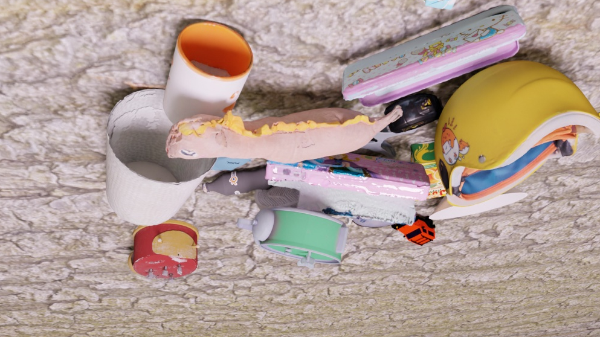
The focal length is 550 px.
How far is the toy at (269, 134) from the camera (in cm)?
65.3
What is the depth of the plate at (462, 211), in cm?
98.9
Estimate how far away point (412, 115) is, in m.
0.735
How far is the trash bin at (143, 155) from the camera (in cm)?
72.8
